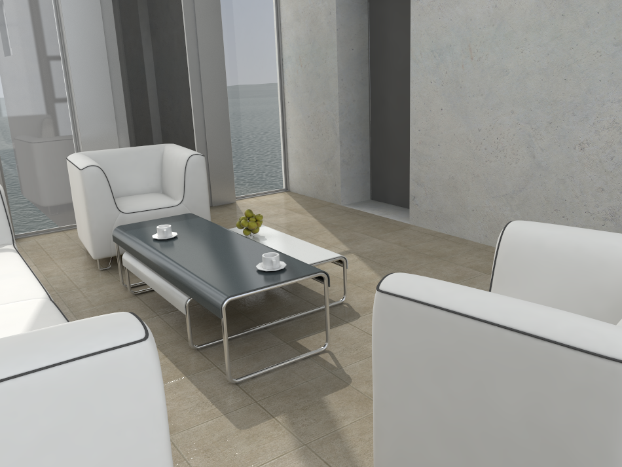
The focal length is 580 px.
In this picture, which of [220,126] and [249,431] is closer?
[249,431]

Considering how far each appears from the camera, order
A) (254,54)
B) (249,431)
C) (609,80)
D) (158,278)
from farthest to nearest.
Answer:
1. (254,54)
2. (609,80)
3. (158,278)
4. (249,431)

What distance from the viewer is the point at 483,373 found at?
51.8 inches

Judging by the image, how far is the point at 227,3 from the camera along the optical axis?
209 inches

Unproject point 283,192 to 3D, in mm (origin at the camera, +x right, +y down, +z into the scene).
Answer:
(-289, -429, 6044)

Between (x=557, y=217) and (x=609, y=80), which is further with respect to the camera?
(x=557, y=217)

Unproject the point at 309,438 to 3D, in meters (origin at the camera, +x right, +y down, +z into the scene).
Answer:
(-0.01, 0.71, 2.02)

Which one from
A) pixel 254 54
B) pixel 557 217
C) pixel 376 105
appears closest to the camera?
pixel 557 217

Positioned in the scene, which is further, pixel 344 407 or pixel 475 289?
pixel 344 407

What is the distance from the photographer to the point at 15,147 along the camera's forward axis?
4586 mm

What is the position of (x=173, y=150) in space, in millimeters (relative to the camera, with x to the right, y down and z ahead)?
(-1003, -601, 4237)

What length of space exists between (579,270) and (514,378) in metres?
0.67

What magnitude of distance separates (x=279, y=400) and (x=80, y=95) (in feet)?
11.3

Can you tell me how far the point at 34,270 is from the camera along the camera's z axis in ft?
12.8

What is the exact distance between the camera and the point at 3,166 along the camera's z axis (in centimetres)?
457

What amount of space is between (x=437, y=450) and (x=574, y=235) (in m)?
0.82

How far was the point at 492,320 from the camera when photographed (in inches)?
50.3

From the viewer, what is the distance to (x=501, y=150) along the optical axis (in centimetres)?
379

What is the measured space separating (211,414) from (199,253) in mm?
885

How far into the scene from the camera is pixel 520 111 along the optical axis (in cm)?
361

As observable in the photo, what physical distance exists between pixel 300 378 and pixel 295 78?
3.81 m

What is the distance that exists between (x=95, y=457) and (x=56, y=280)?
2.69m

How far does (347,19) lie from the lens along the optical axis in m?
4.98
